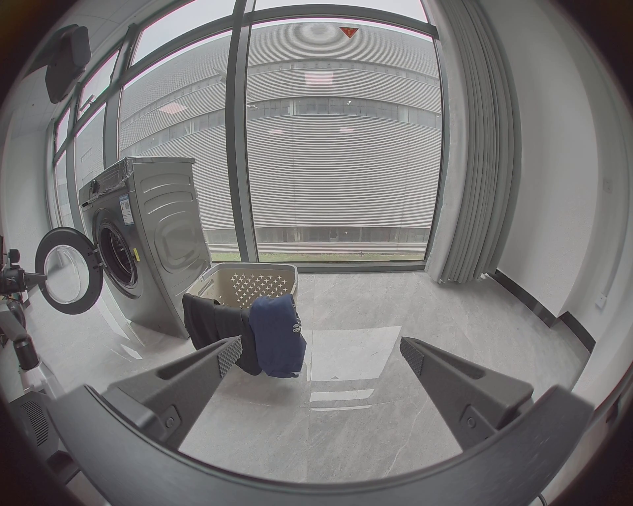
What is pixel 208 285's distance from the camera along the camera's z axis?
0.621m

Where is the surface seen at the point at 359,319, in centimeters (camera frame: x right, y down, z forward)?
(22.8, 35.0, 85.5)

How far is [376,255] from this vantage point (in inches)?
53.17

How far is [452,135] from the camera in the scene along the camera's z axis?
773mm

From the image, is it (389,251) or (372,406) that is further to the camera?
(389,251)

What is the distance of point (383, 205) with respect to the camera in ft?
3.888

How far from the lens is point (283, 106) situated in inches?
35.49

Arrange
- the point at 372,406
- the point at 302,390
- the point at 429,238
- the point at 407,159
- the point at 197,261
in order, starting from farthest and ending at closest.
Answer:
the point at 429,238, the point at 407,159, the point at 197,261, the point at 302,390, the point at 372,406

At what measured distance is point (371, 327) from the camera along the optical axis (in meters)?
0.798

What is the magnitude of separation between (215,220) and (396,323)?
141.4 centimetres

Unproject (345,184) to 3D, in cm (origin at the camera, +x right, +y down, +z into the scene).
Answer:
(19.6, -47.2, 112.7)

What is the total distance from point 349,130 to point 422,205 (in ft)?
2.554

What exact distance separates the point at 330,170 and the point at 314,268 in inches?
28.20

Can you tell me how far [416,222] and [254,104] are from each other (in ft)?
4.816

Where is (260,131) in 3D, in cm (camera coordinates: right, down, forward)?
(-37.2, -81.3, 97.0)

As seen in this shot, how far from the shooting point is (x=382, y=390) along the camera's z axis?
0.501 metres

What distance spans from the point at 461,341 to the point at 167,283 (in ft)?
4.577

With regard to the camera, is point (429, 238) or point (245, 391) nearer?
point (245, 391)

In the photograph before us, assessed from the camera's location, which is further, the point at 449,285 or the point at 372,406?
the point at 449,285

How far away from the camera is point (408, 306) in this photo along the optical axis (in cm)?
92.0

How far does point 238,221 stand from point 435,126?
5.172 feet

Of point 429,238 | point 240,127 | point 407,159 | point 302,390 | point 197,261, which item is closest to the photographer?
point 302,390

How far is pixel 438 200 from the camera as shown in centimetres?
113.6
